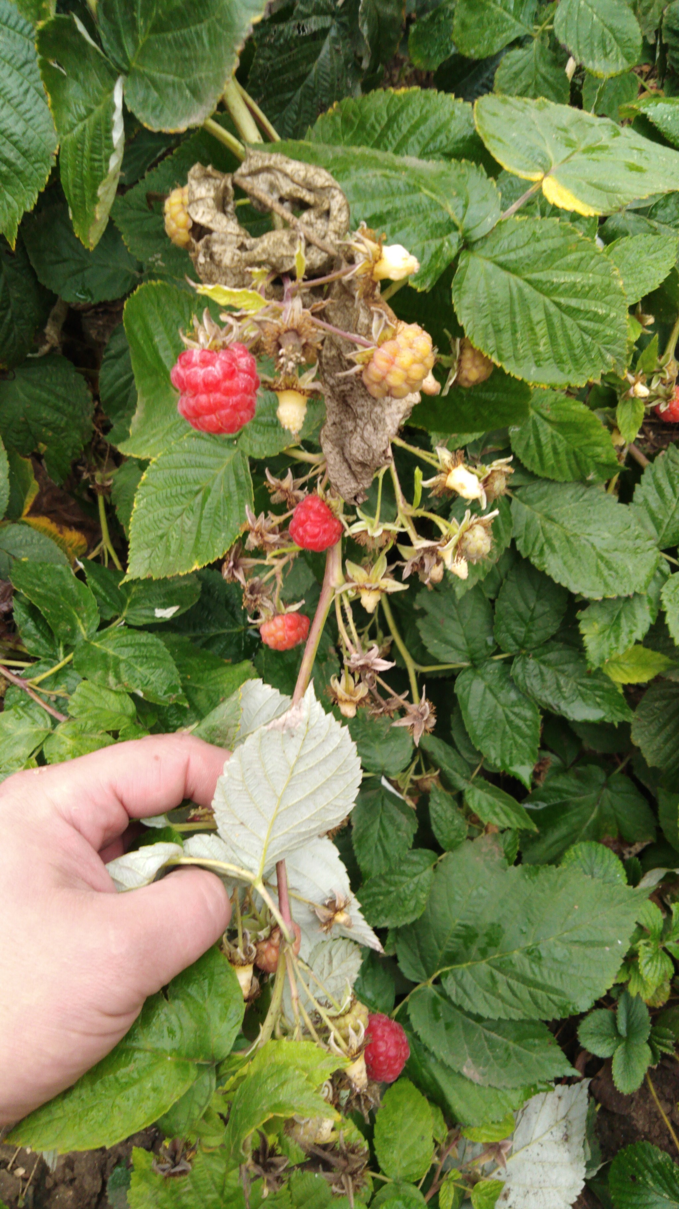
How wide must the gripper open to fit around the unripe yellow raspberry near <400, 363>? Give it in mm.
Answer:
13 millimeters
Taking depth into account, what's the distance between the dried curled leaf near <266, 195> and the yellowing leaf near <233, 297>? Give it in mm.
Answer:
45 millimeters
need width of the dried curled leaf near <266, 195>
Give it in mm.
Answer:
39 millimeters
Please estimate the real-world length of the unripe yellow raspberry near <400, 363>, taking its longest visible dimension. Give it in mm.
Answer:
19 millimeters
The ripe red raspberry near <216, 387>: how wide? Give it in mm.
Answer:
20 millimeters
